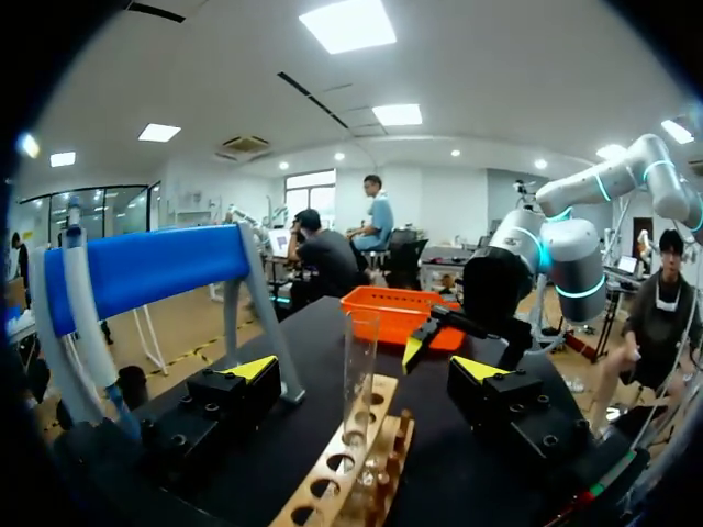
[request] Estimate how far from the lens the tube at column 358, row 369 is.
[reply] 14.5 centimetres.
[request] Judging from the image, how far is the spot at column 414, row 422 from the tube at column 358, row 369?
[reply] 21.7 centimetres.
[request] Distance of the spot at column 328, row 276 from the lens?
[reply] 187.0 centimetres.
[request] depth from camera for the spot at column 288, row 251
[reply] 198.5 centimetres.
